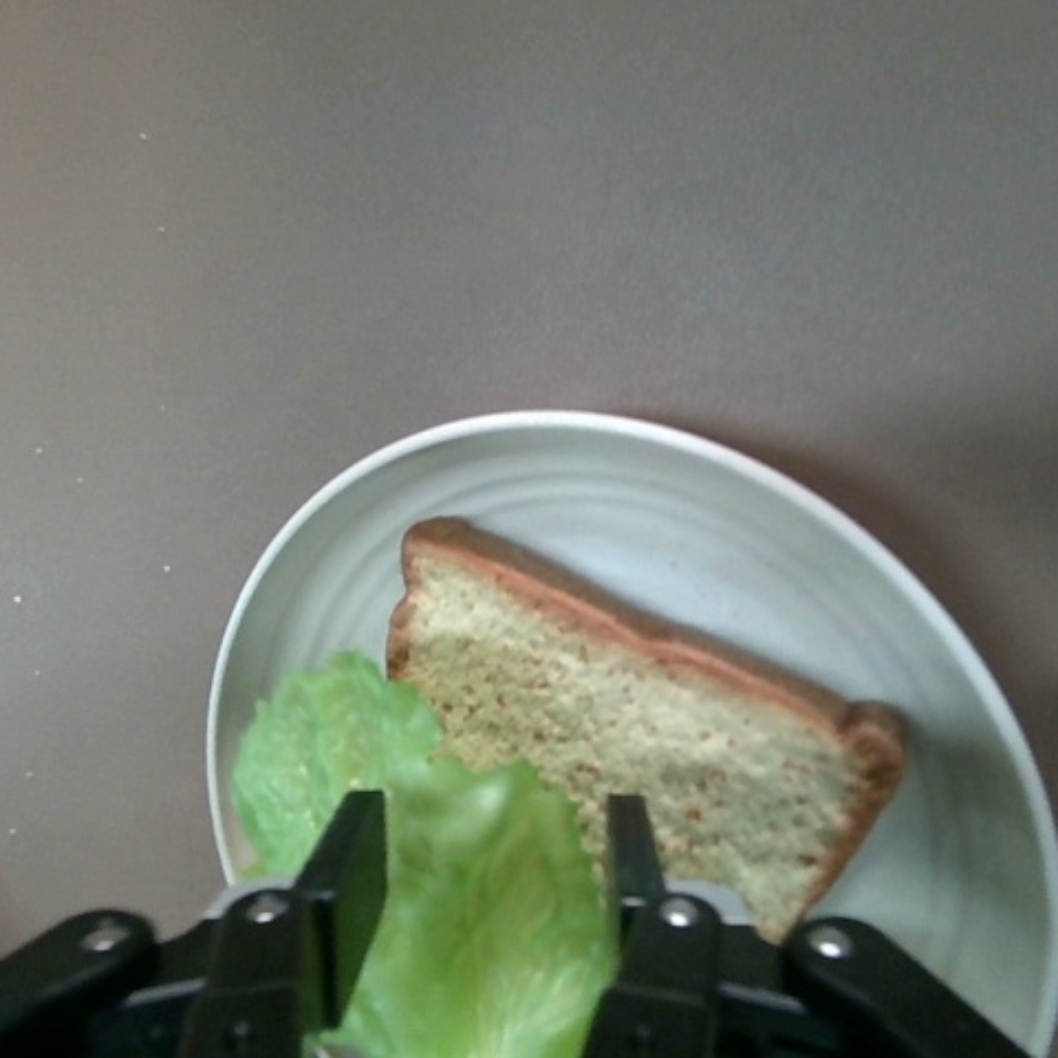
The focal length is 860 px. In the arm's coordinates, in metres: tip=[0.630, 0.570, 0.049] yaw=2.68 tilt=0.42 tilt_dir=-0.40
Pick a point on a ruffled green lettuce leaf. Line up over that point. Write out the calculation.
Ruffled green lettuce leaf: pixel (472, 884)
Going straight down, the gripper lands at: (498, 843)
Error right in the image ≈ 0.002 m
Error up in the image ≈ -0.001 m
Image right, in the arm's axes = (cos(yaw), sin(yaw)) = (cos(2.68), sin(2.68)) = (-0.895, 0.445)
Image up, in the arm's axes = (-sin(yaw), cos(yaw)) = (-0.445, -0.895)
Move = error right × image right + error up × image up = 0.002 × (-0.895, 0.445) + (-0.001) × (-0.445, -0.895) = (-0.001, 0.002) m
Goal = tip + move = (0.630, 0.570) + (-0.001, 0.002) = (0.629, 0.572) m
Distance to move = √((-0.001)² + 0.002²) = 0.002 m
Lined up already (within 0.02 m)? 0.002 < 0.02, so yes
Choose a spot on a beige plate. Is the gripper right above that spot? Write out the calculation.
Beige plate: pixel (946, 640)
Going straight down, the gripper lands at: (498, 843)
Error right in the image ≈ 0.077 m
Error up in the image ≈ 0.041 m
Image right, in the arm's axes = (cos(yaw), sin(yaw)) = (cos(2.68), sin(2.68)) = (-0.895, 0.445)
Image up, in the arm's axes = (-sin(yaw), cos(yaw)) = (-0.445, -0.895)
Move = error right × image right + error up × image up = 0.077 × (-0.895, 0.445) + 0.041 × (-0.445, -0.895) = (-0.087, -0.002) m
Goal = tip + move = (0.630, 0.570) + (-0.087, -0.002) = (0.543, 0.568) m
Distance to move = √((-0.087)² + (-0.002)²) = 0.087 m
Lined up (within 0.02 m)? 0.087 ≥ 0.02, so no
